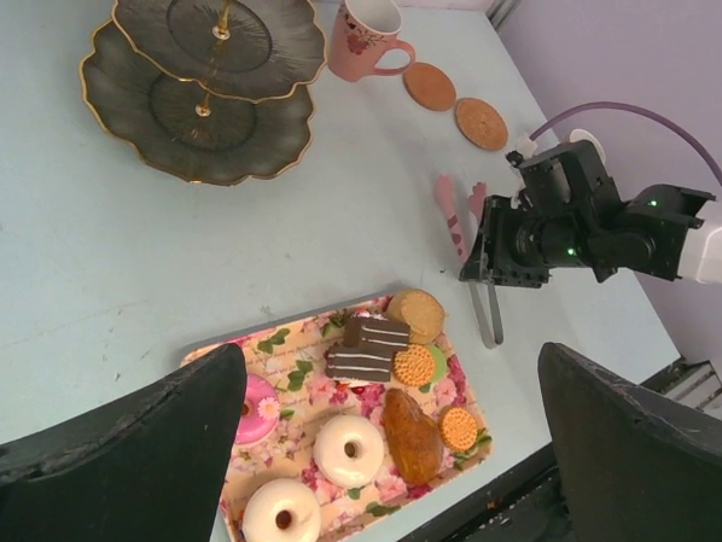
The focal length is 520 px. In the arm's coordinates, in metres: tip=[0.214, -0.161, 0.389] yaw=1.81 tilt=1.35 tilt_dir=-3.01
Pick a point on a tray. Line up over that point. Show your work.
Tray: pixel (283, 349)
Going straight down, the gripper lands at: (209, 480)
Gap right in the picture ≈ 0.055 m
Gap up in the picture ≈ 0.129 m
Picture right, in the arm's axes = (cos(yaw), sin(yaw)) = (cos(1.81), sin(1.81)) = (-0.237, 0.972)
Picture up, in the arm's axes = (-sin(yaw), cos(yaw)) = (-0.972, -0.237)
Move = gap right × picture right + gap up × picture up = 0.055 × (-0.237, 0.972) + 0.129 × (-0.972, -0.237) = (-0.138, 0.023) m
New position = tip + move = (0.214, -0.161) + (-0.138, 0.023) = (0.076, -0.138) m
Length of the move = √((-0.138)² + 0.023²) = 0.140 m
Lined up before the move (within 0.02 m)? 0.140 ≥ 0.02, so no
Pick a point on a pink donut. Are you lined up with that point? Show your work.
Pink donut: pixel (254, 425)
Going straight down, the gripper lands at: (209, 480)
Gap right in the picture ≈ 0.028 m
Gap up in the picture ≈ 0.045 m
Picture right, in the arm's axes = (cos(yaw), sin(yaw)) = (cos(1.81), sin(1.81)) = (-0.237, 0.972)
Picture up, in the arm's axes = (-sin(yaw), cos(yaw)) = (-0.972, -0.237)
Move = gap right × picture right + gap up × picture up = 0.028 × (-0.237, 0.972) + 0.045 × (-0.972, -0.237) = (-0.050, 0.017) m
New position = tip + move = (0.214, -0.161) + (-0.050, 0.017) = (0.164, -0.144) m
Length of the move = √((-0.050)² + 0.017²) = 0.053 m
Lined up (within 0.02 m)? 0.053 ≥ 0.02, so no
